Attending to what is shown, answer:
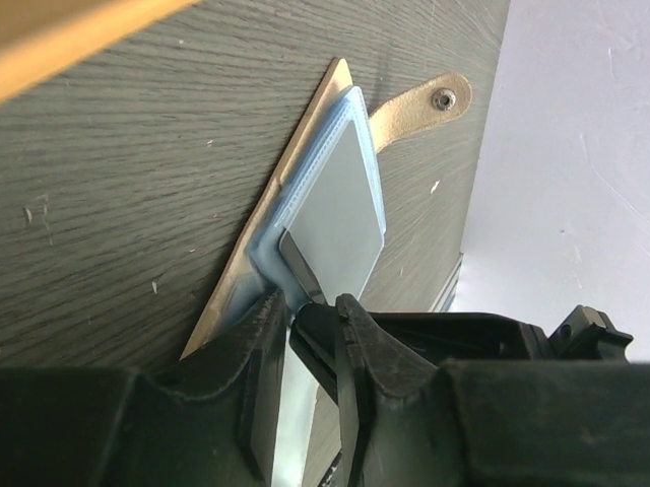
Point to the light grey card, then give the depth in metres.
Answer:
(335, 217), 0.179 metres

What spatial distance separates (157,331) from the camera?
0.103 metres

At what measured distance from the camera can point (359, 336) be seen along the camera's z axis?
99 millimetres

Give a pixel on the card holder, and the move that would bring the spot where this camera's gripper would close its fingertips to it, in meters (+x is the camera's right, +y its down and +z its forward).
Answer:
(412, 101), offset (0.047, -0.085, 0.058)

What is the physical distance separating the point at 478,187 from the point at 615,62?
21.6cm

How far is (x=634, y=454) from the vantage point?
0.101ft

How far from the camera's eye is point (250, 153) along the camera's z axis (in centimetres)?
12.2

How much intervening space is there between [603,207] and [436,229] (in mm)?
302

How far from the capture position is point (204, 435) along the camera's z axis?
2.04 inches

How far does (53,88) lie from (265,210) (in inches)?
2.84

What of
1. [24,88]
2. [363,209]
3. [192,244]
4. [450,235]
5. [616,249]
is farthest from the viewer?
[616,249]

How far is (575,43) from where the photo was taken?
1.788ft

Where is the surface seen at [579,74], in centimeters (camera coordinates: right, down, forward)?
(31.8, -21.1, 55.2)

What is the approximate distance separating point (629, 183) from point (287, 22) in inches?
23.22

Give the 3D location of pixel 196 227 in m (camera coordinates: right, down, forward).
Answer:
(-0.032, -0.004, 0.108)

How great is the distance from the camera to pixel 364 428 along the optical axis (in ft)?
0.217

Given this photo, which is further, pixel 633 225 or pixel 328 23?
pixel 633 225

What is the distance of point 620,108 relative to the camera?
21.42 inches

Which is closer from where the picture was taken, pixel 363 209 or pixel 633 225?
pixel 363 209
